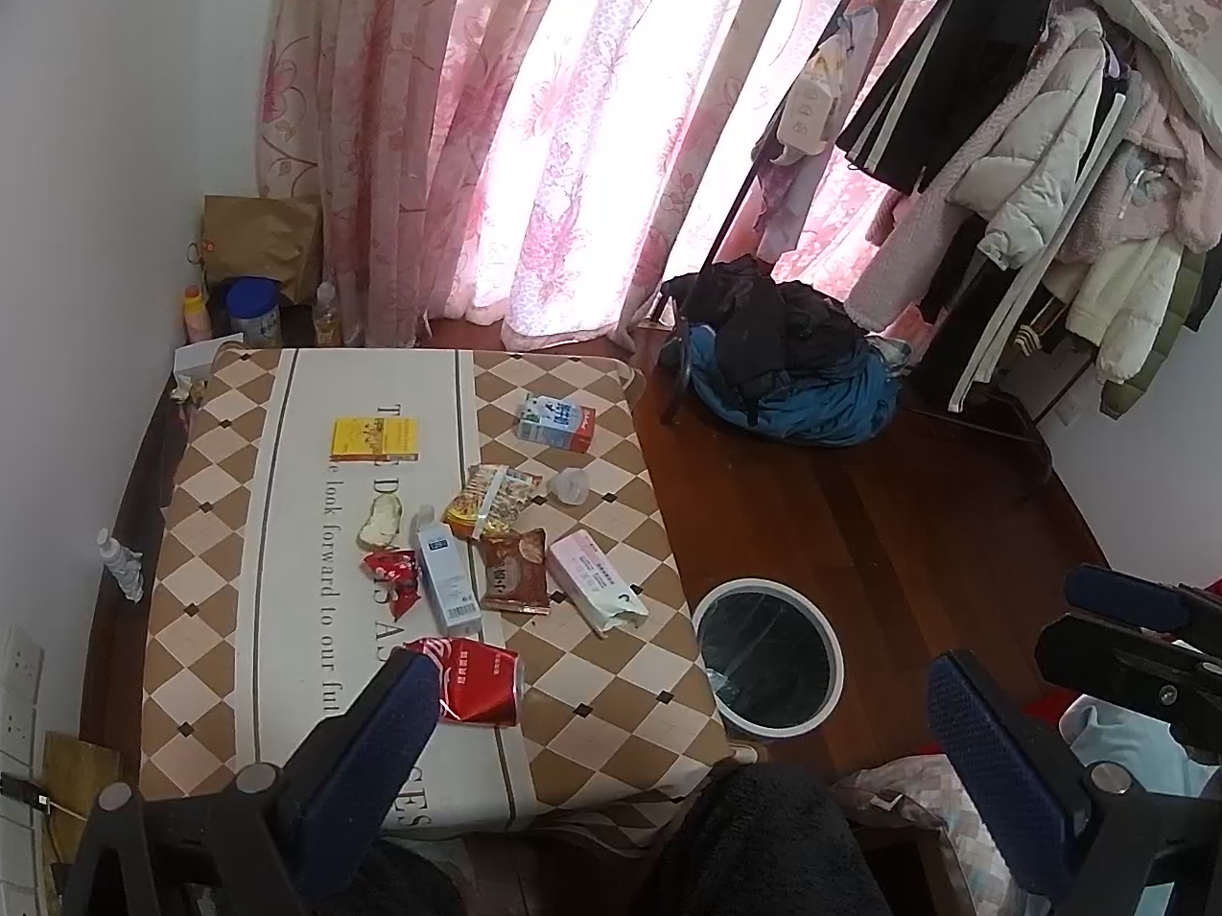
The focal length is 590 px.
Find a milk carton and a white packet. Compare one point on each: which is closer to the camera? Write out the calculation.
Milk carton: pixel (555, 422), depth ≈ 65.3 cm
White packet: pixel (594, 588), depth ≈ 54.1 cm
Compare the depths: 54.1 < 65.3
Closer to the camera: white packet
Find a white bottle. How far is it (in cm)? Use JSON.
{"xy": [445, 583], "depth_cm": 49.0}
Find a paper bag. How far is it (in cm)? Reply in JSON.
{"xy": [258, 243], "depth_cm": 94.7}
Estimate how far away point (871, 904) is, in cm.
37.7
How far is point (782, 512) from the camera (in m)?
1.327
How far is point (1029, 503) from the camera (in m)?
1.739
